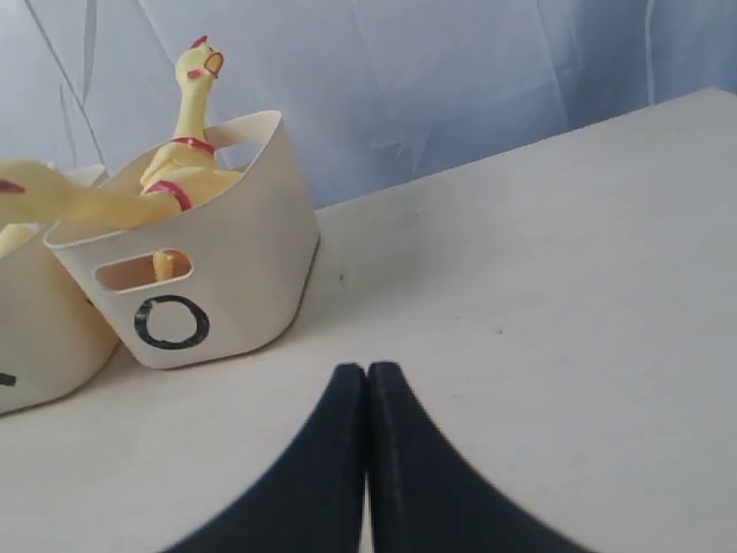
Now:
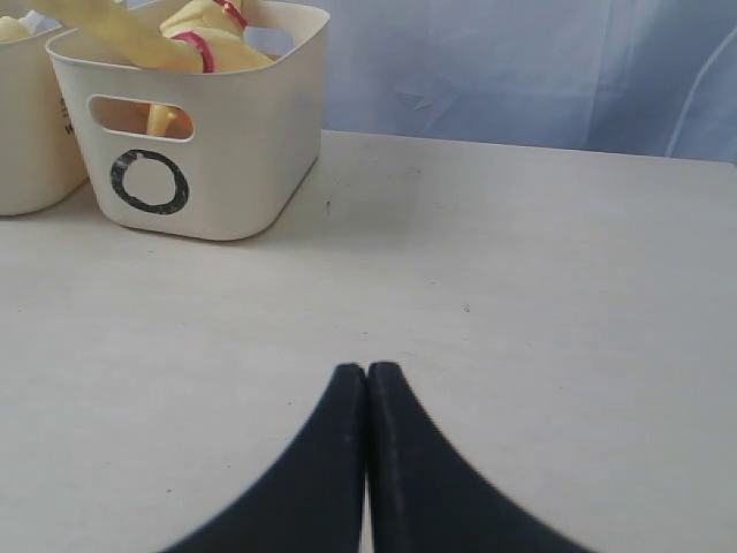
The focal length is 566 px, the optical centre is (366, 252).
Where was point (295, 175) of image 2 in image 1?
[302, 263]
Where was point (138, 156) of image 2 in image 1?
[153, 303]
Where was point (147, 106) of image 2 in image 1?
[150, 257]
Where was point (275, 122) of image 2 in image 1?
[262, 226]
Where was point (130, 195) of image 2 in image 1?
[159, 340]
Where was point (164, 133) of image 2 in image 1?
[171, 274]
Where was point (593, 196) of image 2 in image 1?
[588, 173]
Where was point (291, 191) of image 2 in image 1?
[304, 279]
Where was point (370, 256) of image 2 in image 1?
[393, 312]
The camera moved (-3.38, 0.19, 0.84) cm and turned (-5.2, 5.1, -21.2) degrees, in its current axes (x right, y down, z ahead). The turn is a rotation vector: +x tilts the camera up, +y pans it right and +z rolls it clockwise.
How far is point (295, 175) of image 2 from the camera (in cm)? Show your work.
Same point in image 1: (302, 263)
Lens distortion: small
Without the rotation = (302, 263) rotated by (5.2, -5.1, 21.2) degrees = (261, 179)
Shift in x = 261 - 295 = -34 px
Pixels from centre = 261 - 366 = -105 px
Depth = (focal length * move right - pixels from centre * move ahead) / shift = (566 * (-3.38) - (-105) * 0.84) / (-34) = (-1913.08 - (-88.2)) / (-34) = -1824.88 / (-34) = 53.7 cm
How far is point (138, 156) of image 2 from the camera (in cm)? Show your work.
Same point in image 1: (153, 303)
Lens distortion: small
Without the rotation = (153, 303) rotated by (5.2, -5.1, 21.2) degrees = (99, 160)
Shift in x = 99 - 138 = -39 px
Pixels from centre = 99 - 366 = -267 px
Depth = (focal length * move right - pixels from centre * move ahead) / shift = (566 * (-3.38) - (-267) * 0.84) / (-39) = (-1913.08 - (-224.28)) / (-39) = -1688.8 / (-39) = 43.3 cm
